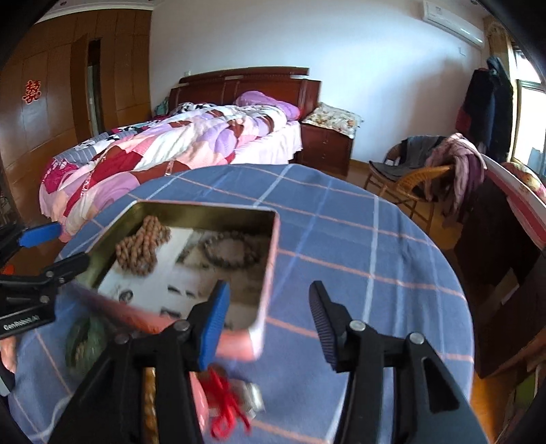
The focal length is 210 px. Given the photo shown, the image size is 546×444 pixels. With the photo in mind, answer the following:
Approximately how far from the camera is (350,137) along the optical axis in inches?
64.98

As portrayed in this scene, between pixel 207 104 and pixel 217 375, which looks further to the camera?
pixel 207 104

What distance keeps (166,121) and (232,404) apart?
139.1cm

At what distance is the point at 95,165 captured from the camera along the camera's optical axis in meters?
0.714

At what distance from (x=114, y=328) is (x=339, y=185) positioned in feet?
1.324

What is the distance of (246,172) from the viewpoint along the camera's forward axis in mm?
393

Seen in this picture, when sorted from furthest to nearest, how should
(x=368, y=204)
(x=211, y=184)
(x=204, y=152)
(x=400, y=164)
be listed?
(x=400, y=164), (x=204, y=152), (x=211, y=184), (x=368, y=204)

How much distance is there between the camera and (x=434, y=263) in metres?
0.213

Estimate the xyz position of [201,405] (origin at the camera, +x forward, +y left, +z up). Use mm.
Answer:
(97, 43, -113)

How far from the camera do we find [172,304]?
0.179m

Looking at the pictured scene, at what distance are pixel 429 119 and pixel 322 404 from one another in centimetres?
252.6

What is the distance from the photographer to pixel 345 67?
154.3cm

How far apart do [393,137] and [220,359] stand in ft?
8.014

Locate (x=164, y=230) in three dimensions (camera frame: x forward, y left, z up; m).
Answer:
(0.253, 0.135, 0.004)

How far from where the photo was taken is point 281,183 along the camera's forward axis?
37.0 cm

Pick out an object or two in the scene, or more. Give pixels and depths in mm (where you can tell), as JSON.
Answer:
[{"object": "quilted bed", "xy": [177, 143], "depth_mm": 762}, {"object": "round table", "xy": [358, 239], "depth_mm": 259}, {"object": "red cord", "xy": [225, 406]}, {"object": "wicker chair", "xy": [410, 178], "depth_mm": 776}]

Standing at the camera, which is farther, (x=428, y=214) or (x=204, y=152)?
(x=428, y=214)

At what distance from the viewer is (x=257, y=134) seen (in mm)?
1190
